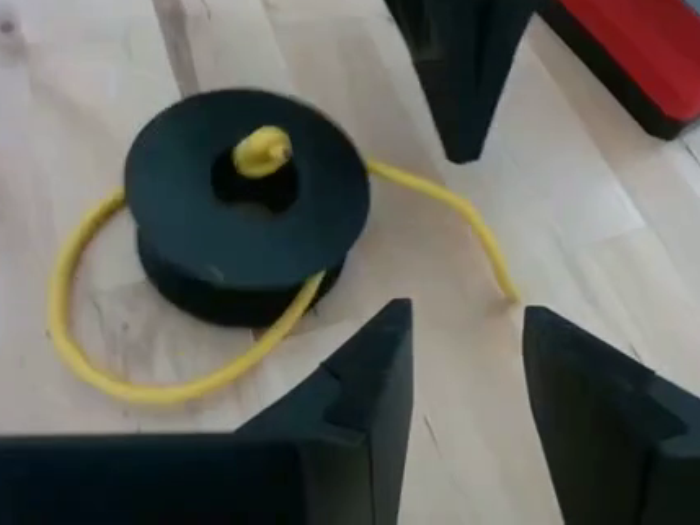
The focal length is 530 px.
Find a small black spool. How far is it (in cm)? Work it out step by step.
Position in the image: (240, 233)
Opposite edges: (129, 208), (367, 208)
Apparent span = 367 - 129 = 238 px
Real span ~ 6.5 cm
Distance = focal length * real span / apparent span = 530 * 6.5 / 238 = 14.5 cm
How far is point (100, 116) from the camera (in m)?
0.184
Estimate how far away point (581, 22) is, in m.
0.280
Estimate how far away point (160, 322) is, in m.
0.157
